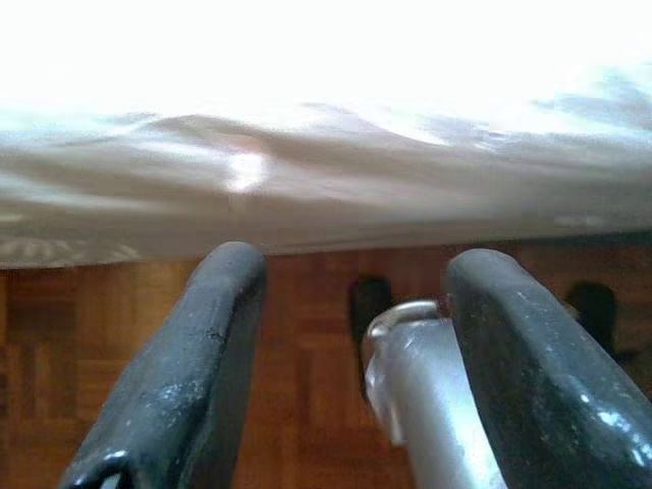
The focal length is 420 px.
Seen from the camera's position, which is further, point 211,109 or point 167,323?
point 211,109

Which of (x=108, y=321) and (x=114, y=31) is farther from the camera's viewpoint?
(x=108, y=321)

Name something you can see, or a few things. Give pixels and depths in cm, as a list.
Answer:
- wooden floor [306, 409]: 71.3 cm

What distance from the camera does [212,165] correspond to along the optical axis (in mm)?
242

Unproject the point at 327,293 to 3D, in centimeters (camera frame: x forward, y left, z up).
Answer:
(69.2, -0.3, -8.1)

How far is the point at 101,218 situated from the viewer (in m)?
0.27

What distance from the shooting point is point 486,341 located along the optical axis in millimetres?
82

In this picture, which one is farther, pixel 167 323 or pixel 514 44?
pixel 514 44

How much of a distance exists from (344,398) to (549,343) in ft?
2.24

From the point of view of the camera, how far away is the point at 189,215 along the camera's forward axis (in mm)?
258

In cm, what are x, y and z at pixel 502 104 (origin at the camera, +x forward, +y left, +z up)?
(21.5, -9.3, 7.5)

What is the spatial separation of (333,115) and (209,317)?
0.601 ft

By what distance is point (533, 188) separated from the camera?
0.23m

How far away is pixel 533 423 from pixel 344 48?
0.696 feet

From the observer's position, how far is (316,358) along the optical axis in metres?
0.70

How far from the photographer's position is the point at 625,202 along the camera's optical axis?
22.9 centimetres

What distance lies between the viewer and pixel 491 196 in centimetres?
23.2

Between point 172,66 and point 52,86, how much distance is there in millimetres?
76
